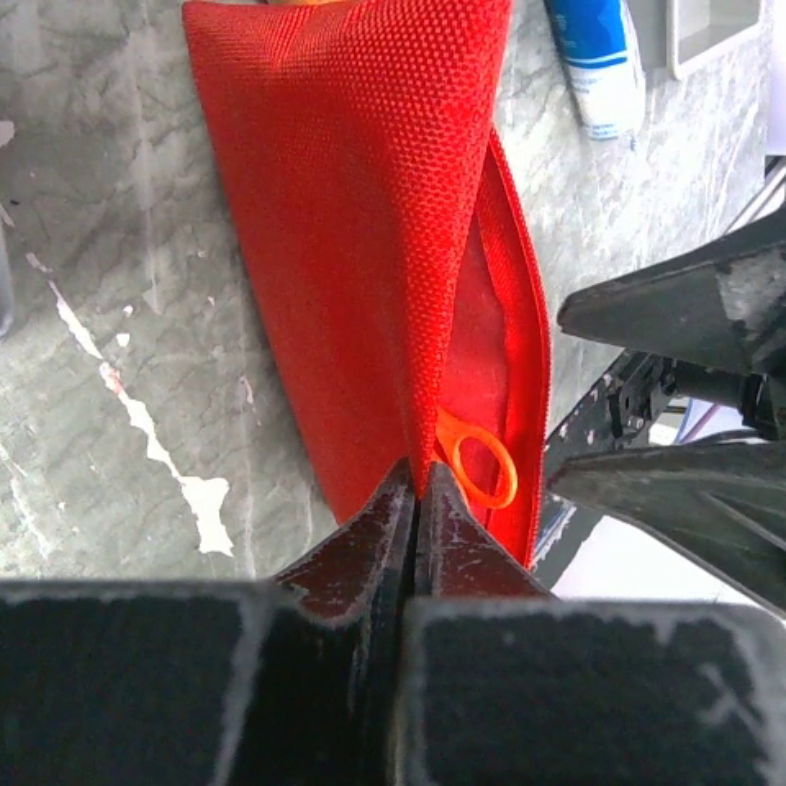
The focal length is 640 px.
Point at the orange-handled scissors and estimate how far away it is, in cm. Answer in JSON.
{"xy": [451, 433], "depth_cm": 18.9}
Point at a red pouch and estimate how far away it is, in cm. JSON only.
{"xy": [418, 302], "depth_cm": 11.8}
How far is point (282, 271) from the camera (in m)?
0.181
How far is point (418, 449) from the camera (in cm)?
12.5
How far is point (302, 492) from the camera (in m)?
0.259
